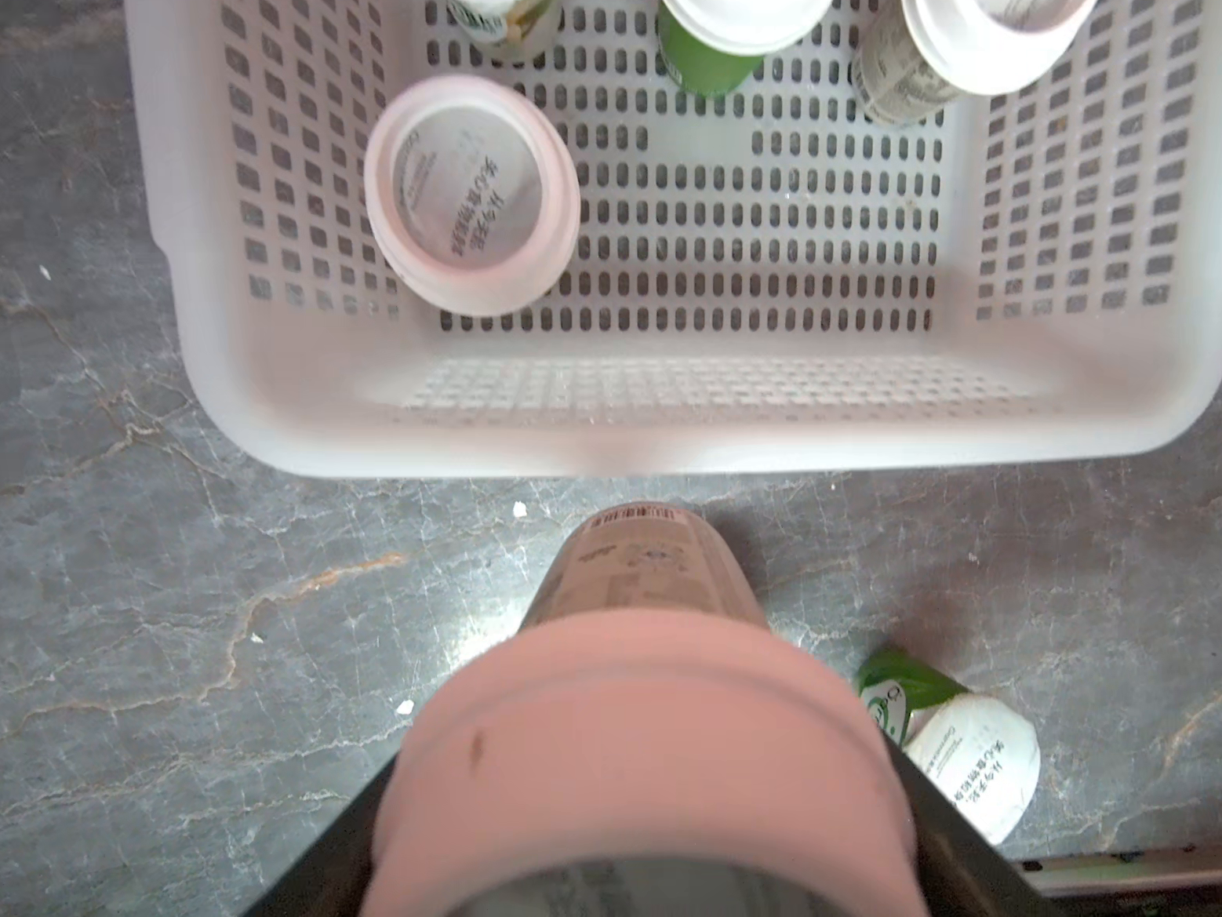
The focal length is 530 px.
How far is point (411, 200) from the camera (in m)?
0.178
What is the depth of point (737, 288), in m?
0.272
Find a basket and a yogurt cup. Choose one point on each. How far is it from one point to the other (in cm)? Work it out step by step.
Basket: pixel (836, 291), depth ≈ 27.3 cm
Yogurt cup: pixel (470, 180), depth ≈ 18.5 cm
Offset across the image ≈ 16.0 cm
Depth offset = 27.3 − 18.5 = 8.8 cm
Total distance = √(offset across the image² + depth offset²) = √(16.0² + 8.8²) = 18.3 cm
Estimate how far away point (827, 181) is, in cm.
27.1
